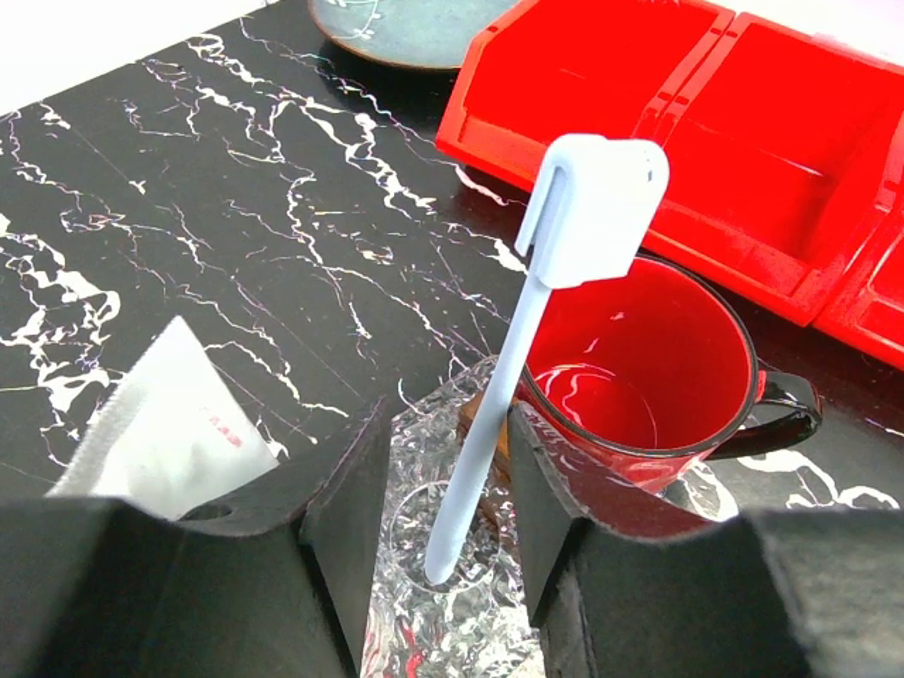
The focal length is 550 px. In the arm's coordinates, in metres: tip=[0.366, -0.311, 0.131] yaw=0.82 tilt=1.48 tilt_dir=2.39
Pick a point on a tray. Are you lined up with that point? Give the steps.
Tray: pixel (424, 622)
Going straight down, the gripper lands at: (437, 539)
Offset right in the picture ≈ -0.004 m
Offset up in the picture ≈ -0.034 m
Picture right, in the arm's axes = (cos(yaw), sin(yaw)) = (cos(0.82), sin(0.82)) = (0.682, 0.731)
Picture up, in the arm's axes = (-sin(yaw), cos(yaw)) = (-0.731, 0.682)
Move = offset right * picture right + offset up * picture up = -0.004 * (0.682, 0.731) + (-0.034) * (-0.731, 0.682) = (0.022, -0.026) m
Target = tip + move = (0.366, -0.311) + (0.022, -0.026) = (0.388, -0.337) m
Distance to move = sqrt(0.022^2 + (-0.026)^2) = 0.034 m
Lined up (within 0.02 m)? 0.034 >= 0.02, so no
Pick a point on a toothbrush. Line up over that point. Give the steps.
Toothbrush: pixel (509, 375)
Going straight down, the gripper lands at: (437, 539)
Offset right in the picture ≈ 0.016 m
Offset up in the picture ≈ 0.007 m
Picture right, in the arm's axes = (cos(yaw), sin(yaw)) = (cos(0.82), sin(0.82)) = (0.682, 0.731)
Picture up, in the arm's axes = (-sin(yaw), cos(yaw)) = (-0.731, 0.682)
Move = offset right * picture right + offset up * picture up = 0.016 * (0.682, 0.731) + 0.007 * (-0.731, 0.682) = (0.006, 0.016) m
Target = tip + move = (0.366, -0.311) + (0.006, 0.016) = (0.372, -0.295) m
Distance to move = sqrt(0.006^2 + 0.016^2) = 0.017 m
Already lined up (within 0.02 m)? 0.017 < 0.02, so yes
